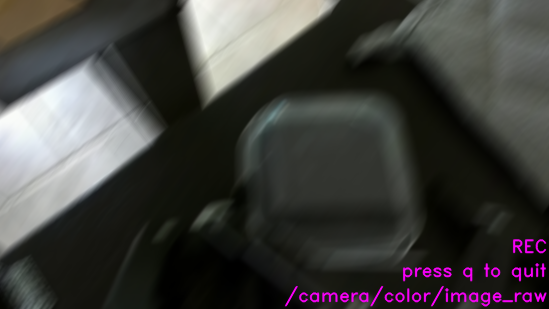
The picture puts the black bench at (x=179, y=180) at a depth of 17 cm.
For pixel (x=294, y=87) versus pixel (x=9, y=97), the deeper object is pixel (x=9, y=97).
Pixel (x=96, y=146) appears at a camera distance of 99 cm.
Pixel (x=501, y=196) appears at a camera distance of 18 cm.
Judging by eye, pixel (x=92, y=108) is 102 cm from the camera.
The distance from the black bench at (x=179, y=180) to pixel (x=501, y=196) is 18 cm.
